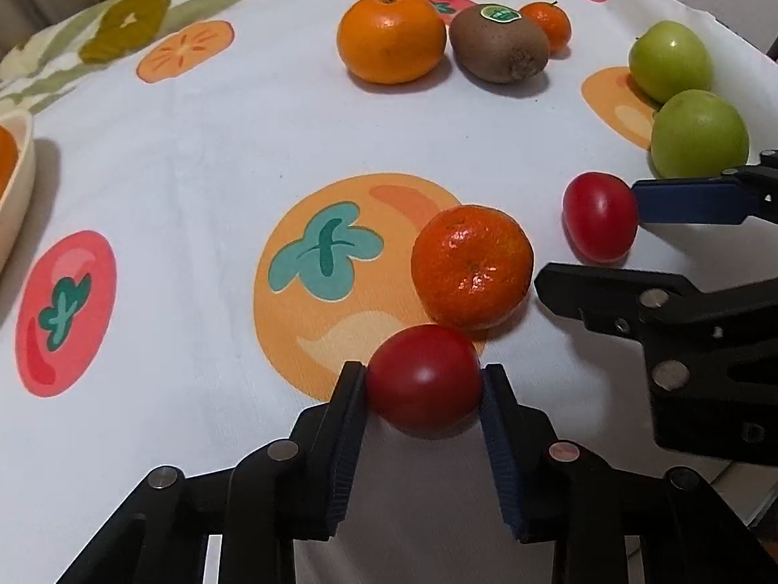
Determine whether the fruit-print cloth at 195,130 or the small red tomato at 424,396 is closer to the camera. The small red tomato.
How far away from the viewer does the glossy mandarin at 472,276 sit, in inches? I'd say 4.8 in.
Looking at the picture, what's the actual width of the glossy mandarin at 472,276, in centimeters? I'd say 3.9 cm.
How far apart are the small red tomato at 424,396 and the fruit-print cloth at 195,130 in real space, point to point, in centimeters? Just about 18.6 cm.
